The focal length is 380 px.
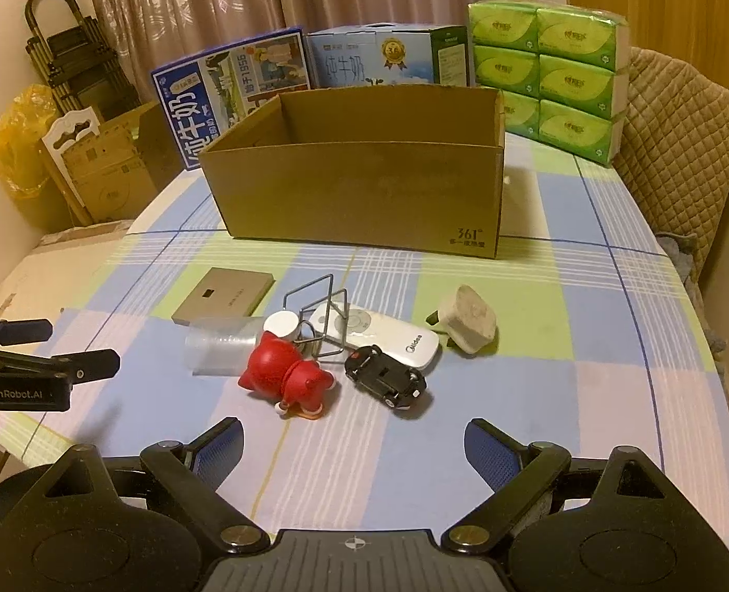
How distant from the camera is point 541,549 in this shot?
48mm

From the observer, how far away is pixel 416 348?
0.306 m

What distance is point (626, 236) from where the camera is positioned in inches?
15.80

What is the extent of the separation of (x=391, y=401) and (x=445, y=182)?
0.676 ft

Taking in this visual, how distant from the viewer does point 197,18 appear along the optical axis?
1.318 m

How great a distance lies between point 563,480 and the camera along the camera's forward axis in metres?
0.076

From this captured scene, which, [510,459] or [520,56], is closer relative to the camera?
[510,459]

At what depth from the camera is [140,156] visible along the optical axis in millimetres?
1092

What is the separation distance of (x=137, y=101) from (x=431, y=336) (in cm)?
217.1

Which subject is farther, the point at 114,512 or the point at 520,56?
the point at 520,56

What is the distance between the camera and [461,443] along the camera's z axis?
0.838ft

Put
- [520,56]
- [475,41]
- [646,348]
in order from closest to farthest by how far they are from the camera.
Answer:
[646,348] < [520,56] < [475,41]

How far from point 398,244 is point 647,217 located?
676mm

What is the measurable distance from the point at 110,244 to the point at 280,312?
115.5 cm

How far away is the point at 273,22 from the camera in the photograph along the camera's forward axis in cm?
131.6

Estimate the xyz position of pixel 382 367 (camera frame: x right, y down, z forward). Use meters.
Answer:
(0.014, 0.054, 0.290)

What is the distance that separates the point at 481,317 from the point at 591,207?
0.292m

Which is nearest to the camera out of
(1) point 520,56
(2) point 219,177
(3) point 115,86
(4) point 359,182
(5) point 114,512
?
(5) point 114,512

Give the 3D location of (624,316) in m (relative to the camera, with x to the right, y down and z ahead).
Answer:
(0.252, 0.014, 0.316)

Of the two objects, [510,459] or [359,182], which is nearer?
[510,459]

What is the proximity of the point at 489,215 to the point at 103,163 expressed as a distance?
53.29 inches

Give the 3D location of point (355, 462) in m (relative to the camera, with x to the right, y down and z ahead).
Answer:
(-0.006, 0.117, 0.256)

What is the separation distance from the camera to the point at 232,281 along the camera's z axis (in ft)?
1.361
